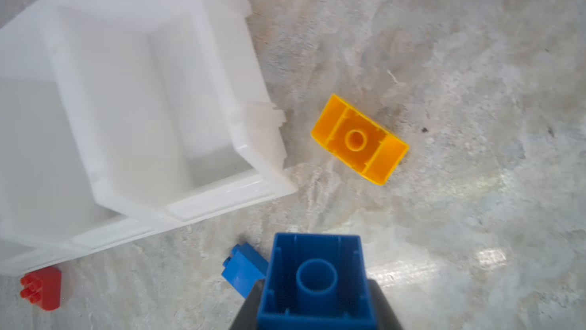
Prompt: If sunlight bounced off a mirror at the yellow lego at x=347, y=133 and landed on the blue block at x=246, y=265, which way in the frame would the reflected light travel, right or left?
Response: left

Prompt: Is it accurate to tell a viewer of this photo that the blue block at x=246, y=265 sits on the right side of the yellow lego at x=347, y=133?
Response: no

